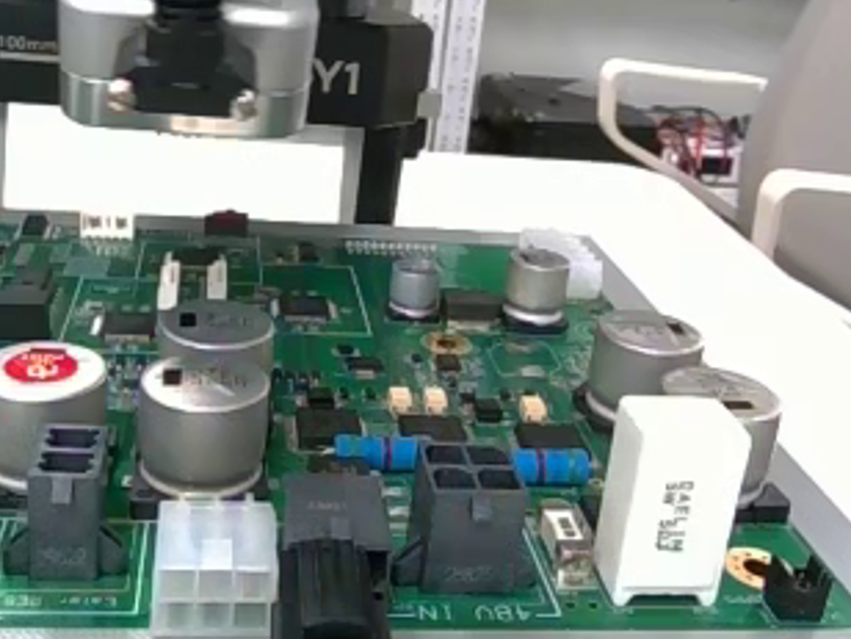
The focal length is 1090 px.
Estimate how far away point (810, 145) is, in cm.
127.2
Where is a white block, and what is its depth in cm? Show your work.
Position in the image: (672, 488)
Edges: (651, 599), (689, 398)
Size in the image = √((689 - 651)² + (599 - 398)²) = 205 px
True size ≈ 2.9 cm
Distance = focal length × true size / size in the image = 1090 × 2.9 / 205 = 15.4 cm
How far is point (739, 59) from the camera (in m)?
2.761
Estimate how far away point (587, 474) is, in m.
0.180
